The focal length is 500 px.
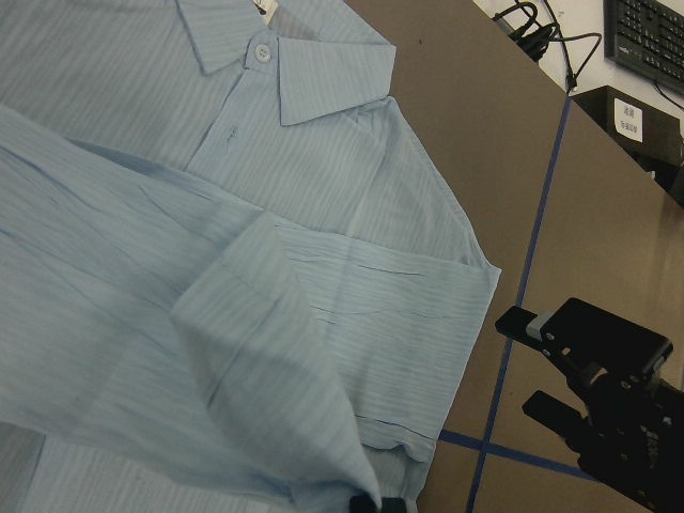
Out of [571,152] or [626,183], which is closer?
[571,152]

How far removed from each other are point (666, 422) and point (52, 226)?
356 millimetres

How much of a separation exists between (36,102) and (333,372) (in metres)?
0.22

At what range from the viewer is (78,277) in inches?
10.82

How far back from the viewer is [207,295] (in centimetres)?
27.1

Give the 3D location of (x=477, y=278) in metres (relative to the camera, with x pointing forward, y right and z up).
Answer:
(0.469, 0.127, -0.018)

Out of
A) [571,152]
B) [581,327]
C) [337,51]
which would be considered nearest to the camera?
[581,327]

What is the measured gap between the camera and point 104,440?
276mm

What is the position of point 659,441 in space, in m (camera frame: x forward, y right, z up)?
(0.282, 0.181, -0.104)

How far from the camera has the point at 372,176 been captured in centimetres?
41.1

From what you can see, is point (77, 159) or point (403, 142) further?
point (403, 142)

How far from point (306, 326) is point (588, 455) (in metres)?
0.21

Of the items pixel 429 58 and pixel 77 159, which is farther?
pixel 429 58

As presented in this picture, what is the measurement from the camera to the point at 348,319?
393 mm

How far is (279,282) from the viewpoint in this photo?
28.5cm

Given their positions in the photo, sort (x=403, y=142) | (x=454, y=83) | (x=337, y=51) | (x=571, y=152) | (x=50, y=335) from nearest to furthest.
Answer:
(x=50, y=335) < (x=337, y=51) < (x=403, y=142) < (x=454, y=83) < (x=571, y=152)

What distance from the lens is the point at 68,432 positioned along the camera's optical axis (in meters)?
0.27

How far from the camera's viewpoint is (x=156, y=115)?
0.32 m

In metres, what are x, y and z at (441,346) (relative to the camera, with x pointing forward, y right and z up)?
(0.441, 0.088, -0.078)

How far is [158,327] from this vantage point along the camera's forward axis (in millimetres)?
293

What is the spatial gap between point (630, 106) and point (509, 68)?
1.090 ft

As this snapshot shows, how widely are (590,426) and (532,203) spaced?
279mm

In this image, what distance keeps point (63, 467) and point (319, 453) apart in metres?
0.17
